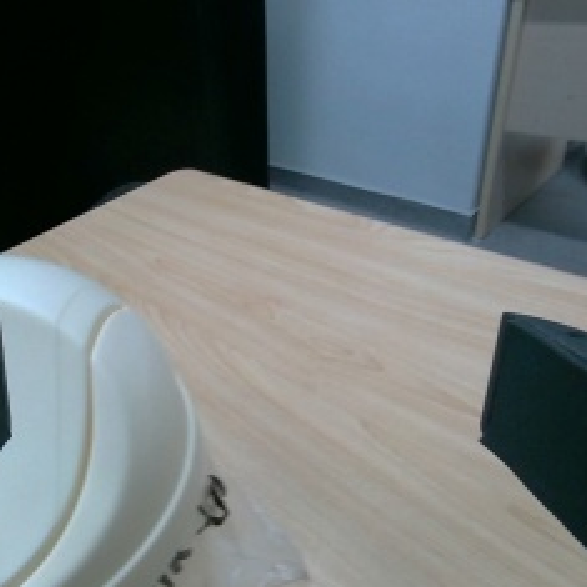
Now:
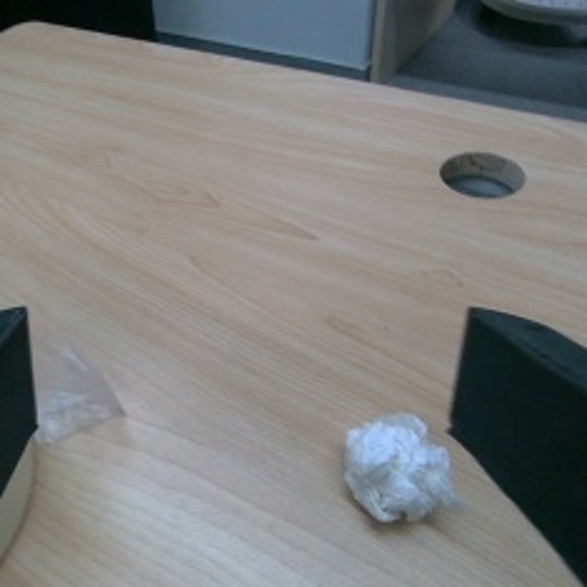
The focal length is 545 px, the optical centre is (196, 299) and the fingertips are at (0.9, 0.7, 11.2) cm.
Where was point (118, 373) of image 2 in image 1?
[299, 533]
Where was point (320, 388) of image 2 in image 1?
[513, 584]
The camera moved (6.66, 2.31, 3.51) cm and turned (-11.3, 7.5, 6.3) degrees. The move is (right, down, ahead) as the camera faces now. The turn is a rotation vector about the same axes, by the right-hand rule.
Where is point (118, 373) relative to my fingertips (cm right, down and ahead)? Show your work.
Same point in image 1: (299, 533)
Lens distortion: small
Corrected for the turn = (299, 533) rotated by (11.3, -7.5, -6.3) degrees = (240, 404)
Disparity in x = 240 - 118 = 122 px
Pixels from centre = 240 - 196 = 44 px
Depth = (focal length * move right - pixels from centre * move ahead) / disparity = (545 * 6.66 - 44 * 3.51) / 122 = (3629.7 - 154.44) / 122 = 3475.26 / 122 = 28.5 cm
Right of the camera = (x - centre x) * depth / focal length = (118 - 196) * 28.5 / 545 = -4.1 cm
Down from the camera = (y - centre y) * depth / focal length = (373 - 299) * 28.5 / 545 = 3.9 cm
From the fingertips = (right, down, depth) - fingertips = (-4.1, 3.9, 28.5) - (0.9, 0.7, 11.2) = (-5.0, 3.2, 17.3) cm
Would the fingertips close on that exact spot? no
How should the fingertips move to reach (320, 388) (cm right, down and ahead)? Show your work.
Same point in image 1: (513, 584)
Lens distortion: small
Corrected for the turn = (513, 584) rotated by (11.3, -7.5, -6.3) degrees = (426, 418)
Disparity in x = 426 - 320 = 106 px
Pixels from centre = 426 - 196 = 230 px
Depth = (focal length * move right - pixels from centre * move ahead) / disparity = (545 * 6.66 - 230 * 3.51) / 106 = (3629.7 - 807.3) / 106 = 2822.4 / 106 = 26.6 cm
Right of the camera = (x - centre x) * depth / focal length = (320 - 196) * 26.6 / 545 = 6.1 cm
Down from the camera = (y - centre y) * depth / focal length = (388 - 299) * 26.6 / 545 = 4.3 cm
From the fingertips = (right, down, depth) - fingertips = (6.1, 4.3, 26.6) - (0.9, 0.7, 11.2) = (5.2, 3.6, 15.4) cm
Would the fingertips close on that exact spot? no
